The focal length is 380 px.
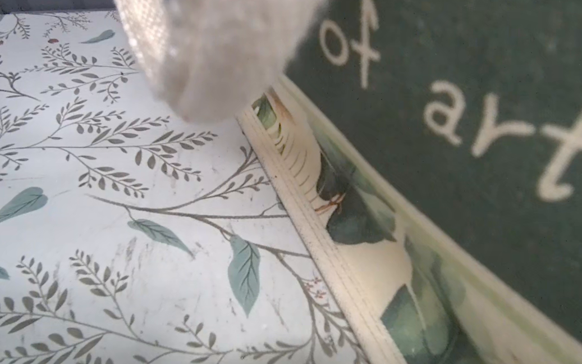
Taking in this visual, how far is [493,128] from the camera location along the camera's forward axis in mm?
65

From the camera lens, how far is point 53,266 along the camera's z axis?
17.1 cm

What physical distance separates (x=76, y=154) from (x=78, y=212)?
45 millimetres

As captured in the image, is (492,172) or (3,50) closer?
(492,172)

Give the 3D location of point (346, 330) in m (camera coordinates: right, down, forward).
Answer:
(0.023, 0.058, 0.154)

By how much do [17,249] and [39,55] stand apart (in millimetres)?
178

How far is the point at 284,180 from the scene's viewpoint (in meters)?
0.207

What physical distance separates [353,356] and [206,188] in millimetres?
110

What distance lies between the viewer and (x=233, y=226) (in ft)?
0.616

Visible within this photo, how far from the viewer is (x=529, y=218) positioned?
6.7 centimetres

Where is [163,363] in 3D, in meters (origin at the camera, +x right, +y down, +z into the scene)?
(-0.051, 0.068, 0.143)

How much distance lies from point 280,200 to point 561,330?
0.139 metres

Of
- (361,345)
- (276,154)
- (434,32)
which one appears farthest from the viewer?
(276,154)

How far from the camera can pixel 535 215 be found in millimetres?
66

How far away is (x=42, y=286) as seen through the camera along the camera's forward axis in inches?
6.43

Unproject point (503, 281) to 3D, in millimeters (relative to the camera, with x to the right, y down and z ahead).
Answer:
(44, 20, 80)

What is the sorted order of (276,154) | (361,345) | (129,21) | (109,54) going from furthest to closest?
(109,54), (276,154), (361,345), (129,21)

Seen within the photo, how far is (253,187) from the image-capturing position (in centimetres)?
20.5

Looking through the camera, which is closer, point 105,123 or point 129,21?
point 129,21

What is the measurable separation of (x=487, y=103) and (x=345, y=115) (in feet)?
0.126

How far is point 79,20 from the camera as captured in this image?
1.078 ft

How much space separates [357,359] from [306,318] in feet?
0.083

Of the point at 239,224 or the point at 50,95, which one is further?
the point at 50,95
